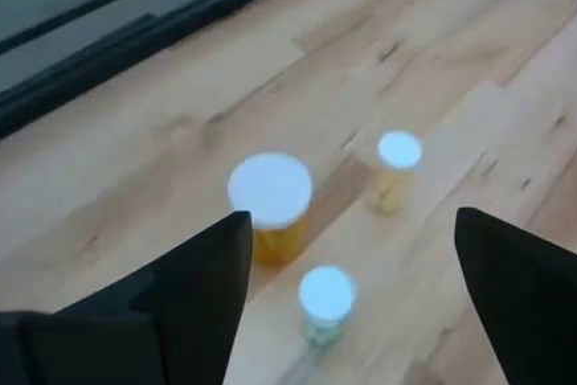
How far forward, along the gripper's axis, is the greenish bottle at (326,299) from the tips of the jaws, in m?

0.070 metres.

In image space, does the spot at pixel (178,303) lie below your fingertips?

Yes.

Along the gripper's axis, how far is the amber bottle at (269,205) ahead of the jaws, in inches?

Roughly 4.2 inches.

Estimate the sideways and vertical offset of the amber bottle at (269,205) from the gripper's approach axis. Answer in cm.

To line the gripper up with the amber bottle at (269,205) in its own frame, it should move 3.3 centimetres left and 4.7 centimetres down.

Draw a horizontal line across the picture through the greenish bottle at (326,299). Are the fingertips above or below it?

In the picture, the fingertips are above the greenish bottle at (326,299).

